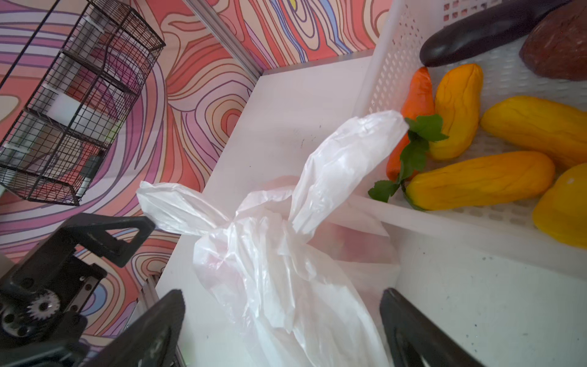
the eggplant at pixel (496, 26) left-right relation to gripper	right
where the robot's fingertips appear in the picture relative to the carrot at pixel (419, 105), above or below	below
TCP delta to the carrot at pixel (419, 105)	right: 6.9 inches / up: 2.1 inches / forward: 8.2 inches
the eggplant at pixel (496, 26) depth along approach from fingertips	9.8 inches
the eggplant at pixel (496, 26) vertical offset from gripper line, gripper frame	up: 5.4 inches
